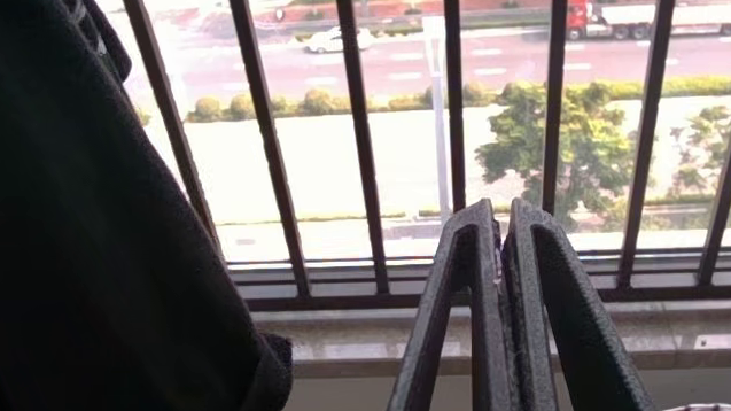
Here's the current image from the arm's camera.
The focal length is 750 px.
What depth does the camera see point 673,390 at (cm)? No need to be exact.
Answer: 113 centimeters
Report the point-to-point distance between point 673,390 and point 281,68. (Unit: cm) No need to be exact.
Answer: 77 centimeters
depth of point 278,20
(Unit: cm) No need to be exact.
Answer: 93 centimeters
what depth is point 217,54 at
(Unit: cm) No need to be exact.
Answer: 97 centimeters
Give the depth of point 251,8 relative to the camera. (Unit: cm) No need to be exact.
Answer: 92 centimeters
